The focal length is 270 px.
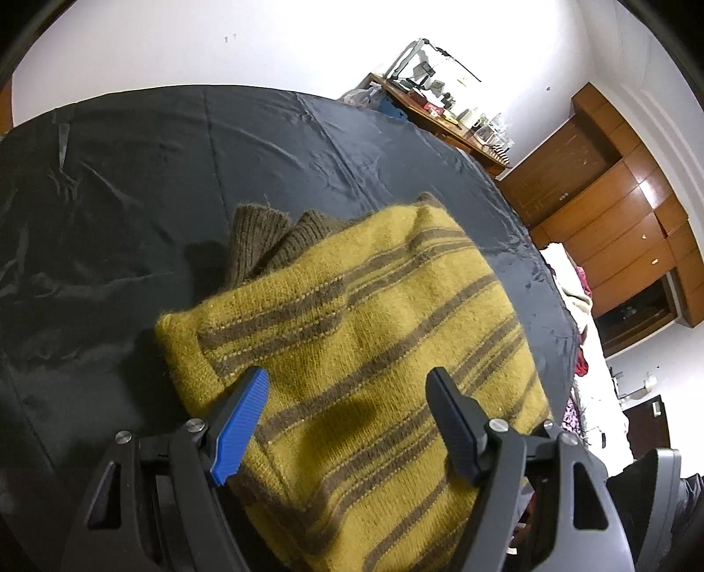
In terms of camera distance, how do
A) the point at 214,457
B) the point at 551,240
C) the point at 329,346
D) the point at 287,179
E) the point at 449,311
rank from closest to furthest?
1. the point at 214,457
2. the point at 329,346
3. the point at 449,311
4. the point at 287,179
5. the point at 551,240

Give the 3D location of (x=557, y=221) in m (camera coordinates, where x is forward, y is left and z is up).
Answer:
(2.725, -2.819, 1.056)

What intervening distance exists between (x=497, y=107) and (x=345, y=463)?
3.11 meters

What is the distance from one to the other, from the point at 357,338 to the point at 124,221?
192 mm

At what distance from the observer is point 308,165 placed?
0.28 metres

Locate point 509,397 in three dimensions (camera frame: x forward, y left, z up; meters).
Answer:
(0.163, -0.117, -0.071)

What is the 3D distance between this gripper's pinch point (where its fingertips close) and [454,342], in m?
0.07

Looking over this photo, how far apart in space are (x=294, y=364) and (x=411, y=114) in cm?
181.5

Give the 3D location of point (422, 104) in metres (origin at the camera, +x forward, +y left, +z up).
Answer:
(1.351, -0.471, 1.247)

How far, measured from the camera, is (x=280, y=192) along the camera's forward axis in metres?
0.24

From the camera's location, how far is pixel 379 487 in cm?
11.0

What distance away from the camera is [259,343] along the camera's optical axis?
101 mm

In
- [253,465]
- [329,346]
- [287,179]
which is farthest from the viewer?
[287,179]

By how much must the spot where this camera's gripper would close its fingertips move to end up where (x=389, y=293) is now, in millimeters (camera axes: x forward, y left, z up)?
(22, -23, 38)

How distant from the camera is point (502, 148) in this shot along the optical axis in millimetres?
2289

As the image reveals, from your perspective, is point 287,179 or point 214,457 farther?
point 287,179

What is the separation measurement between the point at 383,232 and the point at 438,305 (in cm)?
6.0

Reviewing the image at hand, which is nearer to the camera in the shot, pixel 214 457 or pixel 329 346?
pixel 214 457

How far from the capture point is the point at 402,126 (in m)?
0.49

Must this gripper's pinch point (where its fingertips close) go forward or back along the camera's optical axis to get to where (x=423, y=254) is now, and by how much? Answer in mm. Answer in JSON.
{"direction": "forward", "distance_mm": 53}

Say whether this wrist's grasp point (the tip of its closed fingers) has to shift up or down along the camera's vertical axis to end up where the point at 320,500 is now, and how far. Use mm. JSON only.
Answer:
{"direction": "down", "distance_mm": 49}

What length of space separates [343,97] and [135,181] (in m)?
1.78

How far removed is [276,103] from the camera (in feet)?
1.03

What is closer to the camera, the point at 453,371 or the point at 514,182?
the point at 453,371

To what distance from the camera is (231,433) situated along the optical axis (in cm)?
6.8

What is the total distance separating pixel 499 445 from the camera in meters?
0.06

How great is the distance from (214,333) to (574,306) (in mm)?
1499
